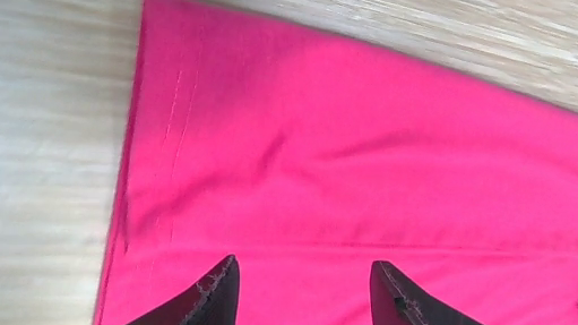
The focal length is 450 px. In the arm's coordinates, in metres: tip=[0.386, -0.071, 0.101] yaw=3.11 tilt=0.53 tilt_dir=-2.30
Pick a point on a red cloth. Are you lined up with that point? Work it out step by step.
Red cloth: pixel (308, 153)
Going straight down, the gripper lands at: (250, 178)
Gap right in the picture ≈ 0.030 m
Gap up in the picture ≈ 0.009 m
Picture right, in the arm's axes = (cos(yaw), sin(yaw)) = (cos(3.11), sin(3.11)) = (-1.000, 0.032)
Picture up, in the arm's axes = (-sin(yaw), cos(yaw)) = (-0.032, -1.000)
Move = gap right * picture right + gap up * picture up = 0.030 * (-1.000, 0.032) + 0.009 * (-0.032, -1.000) = (-0.030, -0.008) m
New position = tip + move = (0.386, -0.071) + (-0.030, -0.008) = (0.356, -0.079) m
Distance to move = sqrt((-0.030)^2 + (-0.008)^2) = 0.031 m
Lined up (within 0.02 m)? 0.031 >= 0.02, so no
